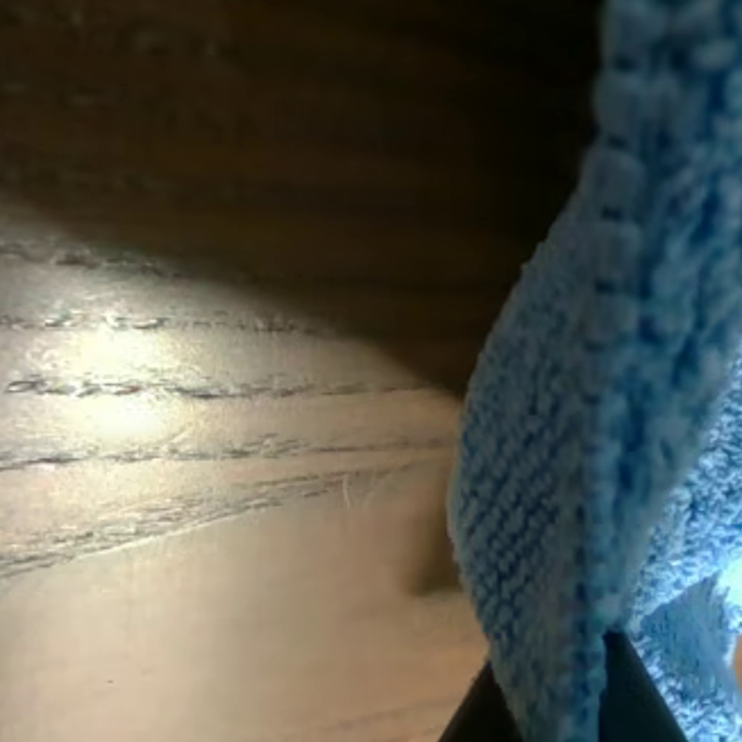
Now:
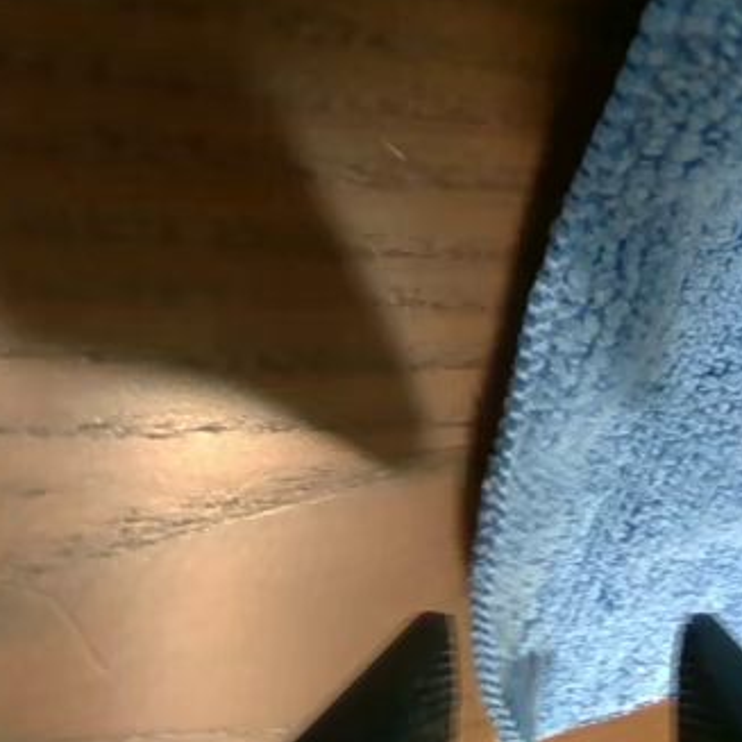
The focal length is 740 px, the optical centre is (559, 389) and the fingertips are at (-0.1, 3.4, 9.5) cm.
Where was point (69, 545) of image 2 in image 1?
out of view
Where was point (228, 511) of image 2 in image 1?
[80, 546]
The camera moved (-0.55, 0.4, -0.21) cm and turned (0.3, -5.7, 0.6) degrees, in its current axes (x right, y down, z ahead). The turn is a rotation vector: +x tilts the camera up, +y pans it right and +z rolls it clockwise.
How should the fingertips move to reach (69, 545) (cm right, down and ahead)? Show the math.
Same point in image 1: out of view, so can't triangulate
Estimated depth ~ 9.1 cm
Right of the camera = (x - centre x) * depth / focal length = (69 - 559) * 9.1 / 740 = -6.0 cm
Down from the camera = (y - centre y) * depth / focal length = (545 - 389) * 9.1 / 740 = 1.9 cm
From the fingertips = (right, down, depth) - fingertips = (-6.0, 1.9, 9.1) - (-0.1, 3.4, 9.5) = (-5.9, -1.5, -0.4) cm
Is that point where the fingertips would close? no
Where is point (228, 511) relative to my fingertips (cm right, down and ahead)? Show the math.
Same point in image 1: (80, 546)
Lens distortion: small
Without the rotation = (80, 546) rotated by (-0.3, 5.7, -0.6) degrees = (180, 546)
Disparity in x = 180 - 228 = -48 px
Pixels from centre = 180 - 559 = -379 px
Depth = (focal length * move right - pixels from centre * move ahead) / disparity = (740 * (-0.55) - (-379) * (-0.21)) / (-48) = (-407 - 79.59) / (-48) = -486.59 / (-48) = 10.1 cm
Right of the camera = (x - centre x) * depth / focal length = (228 - 559) * 10.1 / 740 = -4.5 cm
Down from the camera = (y - centre y) * depth / focal length = (511 - 389) * 10.1 / 740 = 1.7 cm
From the fingertips = (right, down, depth) - fingertips = (-4.5, 1.7, 10.1) - (-0.1, 3.4, 9.5) = (-4.4, -1.7, 0.6) cm
Is that point where the fingertips would close? maybe
